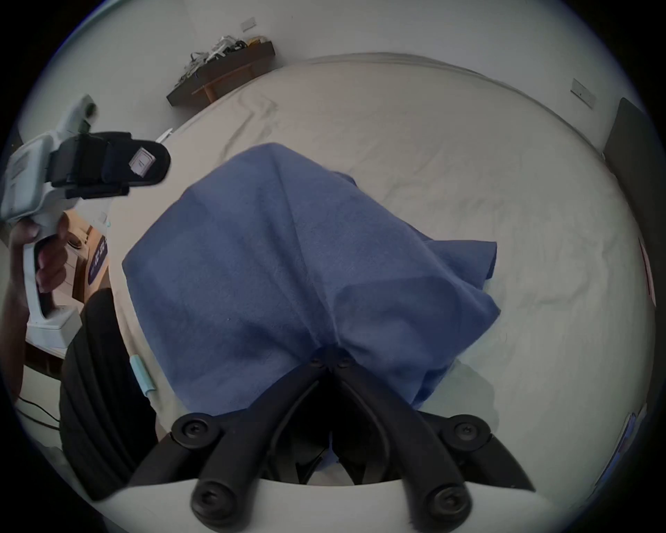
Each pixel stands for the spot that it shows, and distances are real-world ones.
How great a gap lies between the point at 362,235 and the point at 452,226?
0.087 metres

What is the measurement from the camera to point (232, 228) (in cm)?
11.8

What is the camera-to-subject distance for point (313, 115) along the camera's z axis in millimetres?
256

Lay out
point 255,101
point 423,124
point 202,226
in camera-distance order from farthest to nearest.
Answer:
1. point 255,101
2. point 423,124
3. point 202,226

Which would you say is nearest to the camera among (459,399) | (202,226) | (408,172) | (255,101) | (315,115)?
(459,399)

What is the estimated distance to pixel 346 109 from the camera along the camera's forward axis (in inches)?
9.85

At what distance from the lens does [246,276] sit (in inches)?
4.37

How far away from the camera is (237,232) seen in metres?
0.117

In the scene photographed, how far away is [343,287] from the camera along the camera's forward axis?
0.331 feet

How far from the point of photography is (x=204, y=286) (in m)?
0.111

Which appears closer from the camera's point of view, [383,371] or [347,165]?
[383,371]

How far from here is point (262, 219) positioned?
118 millimetres

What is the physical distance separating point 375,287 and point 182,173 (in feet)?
1.279

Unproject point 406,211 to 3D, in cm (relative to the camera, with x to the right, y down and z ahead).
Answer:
(5.8, -4.5, 14.6)

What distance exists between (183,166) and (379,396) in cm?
45.1

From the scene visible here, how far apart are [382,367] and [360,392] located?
0.027 m

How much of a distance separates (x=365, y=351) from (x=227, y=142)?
381 mm

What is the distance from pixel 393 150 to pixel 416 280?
0.165m

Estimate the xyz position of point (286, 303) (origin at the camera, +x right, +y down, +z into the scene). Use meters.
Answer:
(-0.027, 0.021, 0.109)

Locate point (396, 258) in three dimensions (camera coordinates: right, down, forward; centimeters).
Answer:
(3.1, -0.4, 9.4)

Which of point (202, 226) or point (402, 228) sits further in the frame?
point (202, 226)

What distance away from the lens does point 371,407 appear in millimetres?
58

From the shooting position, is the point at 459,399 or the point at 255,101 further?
the point at 255,101
